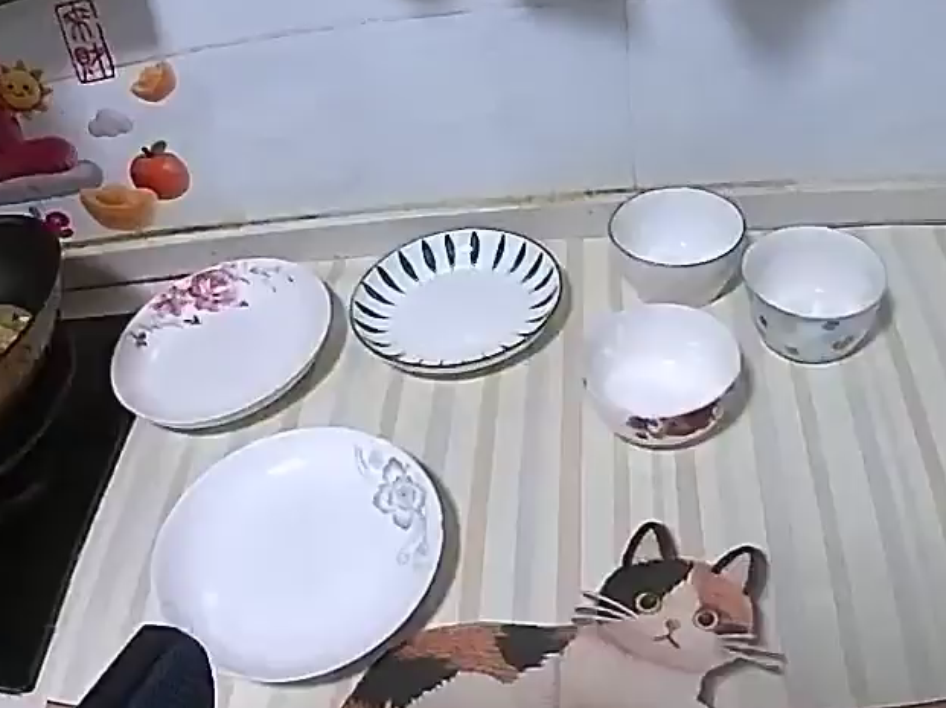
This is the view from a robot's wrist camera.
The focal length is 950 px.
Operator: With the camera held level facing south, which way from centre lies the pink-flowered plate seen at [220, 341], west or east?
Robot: East.
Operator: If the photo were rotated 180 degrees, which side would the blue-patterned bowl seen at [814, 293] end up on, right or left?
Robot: Left.
